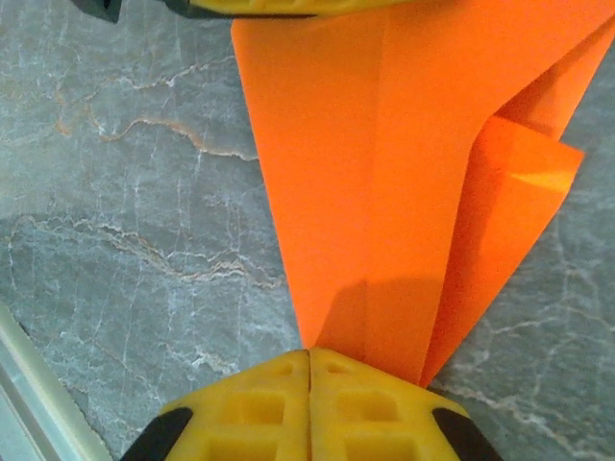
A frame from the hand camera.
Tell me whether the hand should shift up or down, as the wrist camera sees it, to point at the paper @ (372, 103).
up
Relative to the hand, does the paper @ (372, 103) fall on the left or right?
right
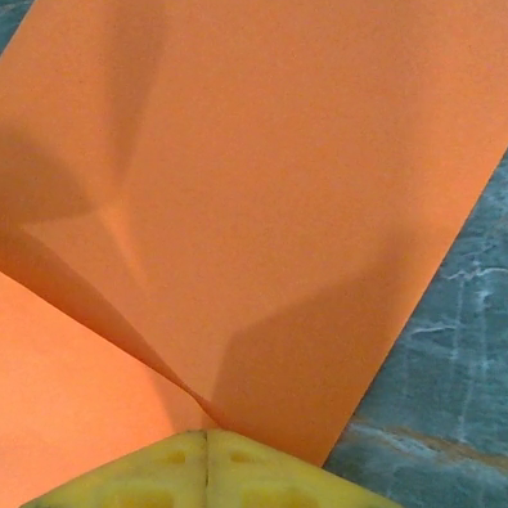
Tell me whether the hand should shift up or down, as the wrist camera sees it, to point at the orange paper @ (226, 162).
up
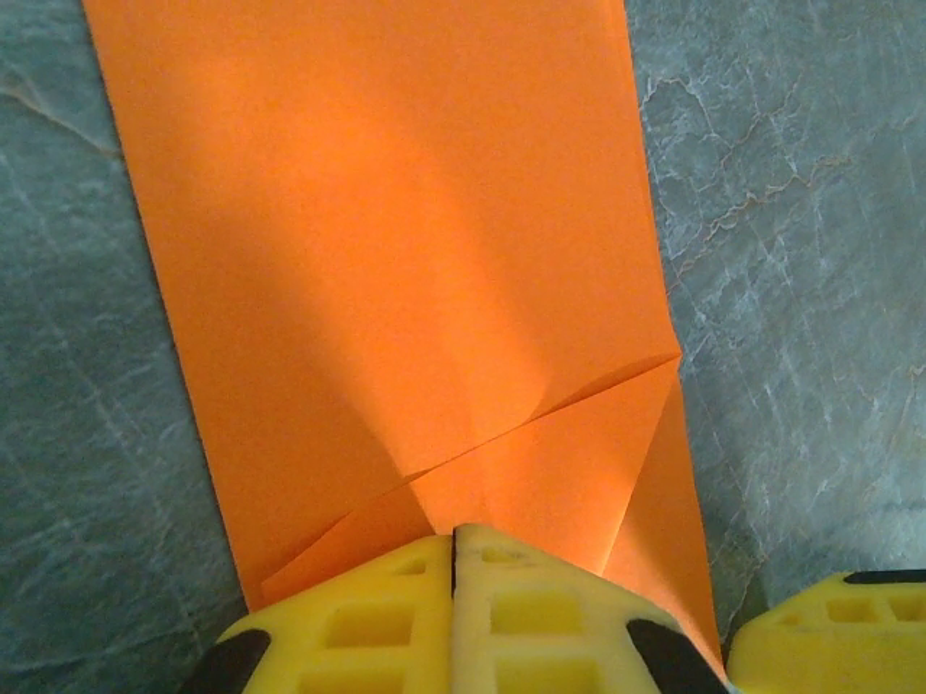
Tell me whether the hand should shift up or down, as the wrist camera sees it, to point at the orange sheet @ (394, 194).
up
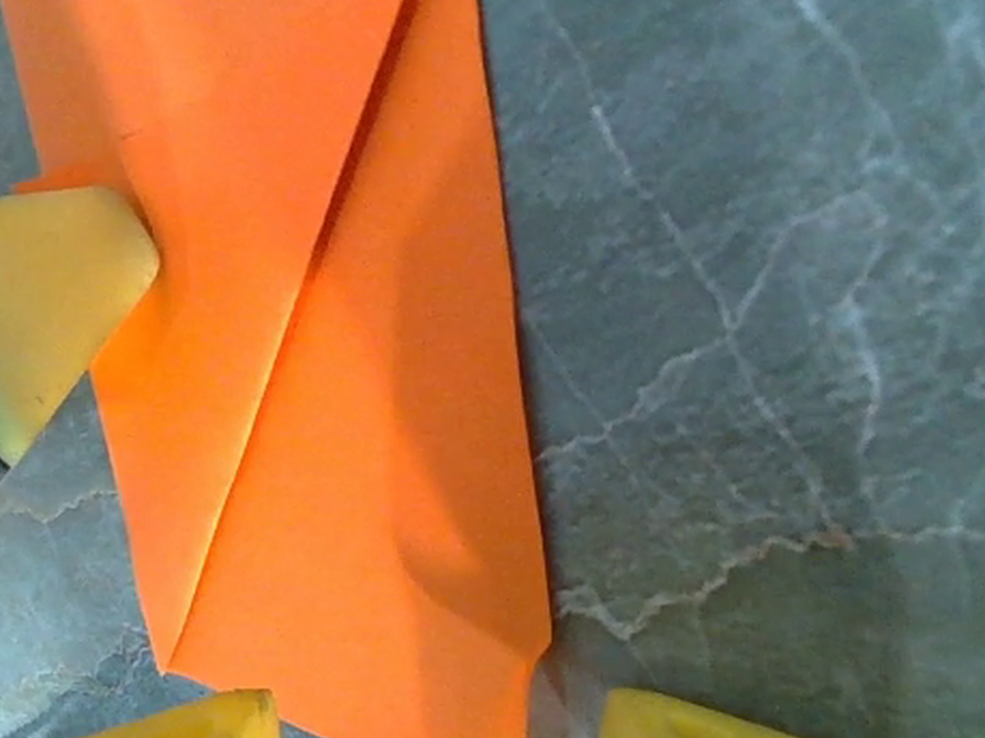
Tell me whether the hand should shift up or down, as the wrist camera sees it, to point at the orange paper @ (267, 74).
up
